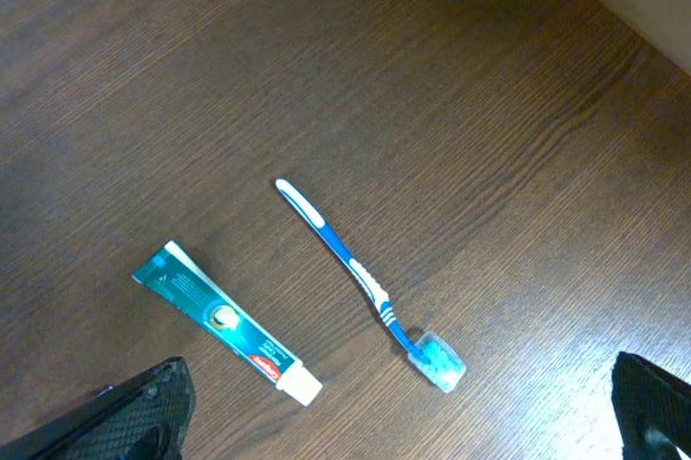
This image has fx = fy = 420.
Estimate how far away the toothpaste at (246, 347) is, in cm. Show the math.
Real size ≈ 14.4 cm
Edges: (152, 258), (307, 405)
Size in pixels = sqrt((307 - 152)^2 + (405 - 258)^2) = 214 px
Distance = focal length * real size / size in pixels = 420 * 14.4 / 214 = 28.3 cm
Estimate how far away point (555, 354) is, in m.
0.29
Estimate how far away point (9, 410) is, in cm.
26.0
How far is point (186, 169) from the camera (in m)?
0.31
